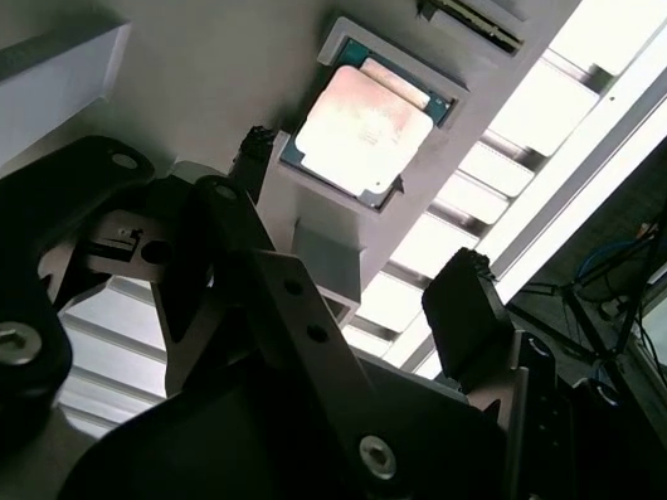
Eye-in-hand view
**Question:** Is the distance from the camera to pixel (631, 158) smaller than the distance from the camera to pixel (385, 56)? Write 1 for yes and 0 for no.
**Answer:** 0

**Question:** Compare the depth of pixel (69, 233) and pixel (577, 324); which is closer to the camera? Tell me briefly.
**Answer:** It looks like pixel (69, 233) is nearer.

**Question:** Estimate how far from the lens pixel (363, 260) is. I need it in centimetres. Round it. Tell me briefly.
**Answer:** 24 centimetres from the camera.

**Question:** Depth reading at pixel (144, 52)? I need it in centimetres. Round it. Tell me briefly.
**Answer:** It's about 19 centimetres away.

